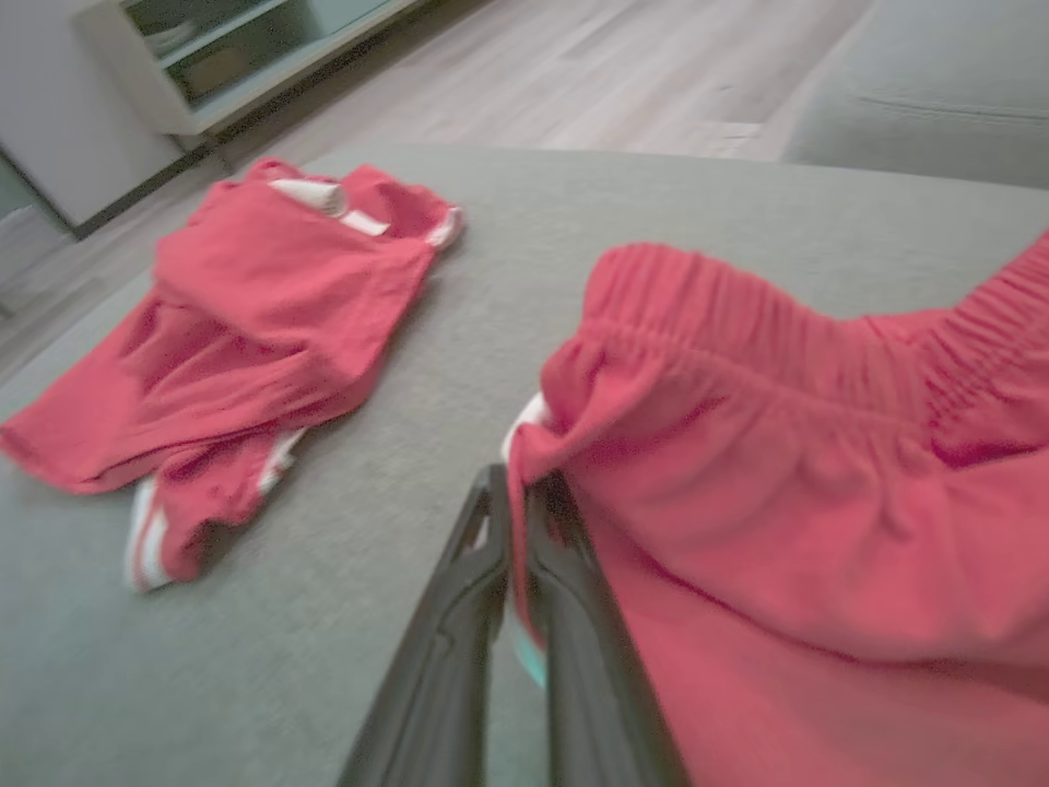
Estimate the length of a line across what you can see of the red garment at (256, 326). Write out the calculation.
Real size: about 18.8 cm
Endpoints: (118, 486), (387, 175)
Size in the image = sqrt((387 - 118)^2 + (486 - 175)^2) = 411 px
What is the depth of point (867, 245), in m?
0.189
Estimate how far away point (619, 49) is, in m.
1.403
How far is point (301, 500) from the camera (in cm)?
19.3
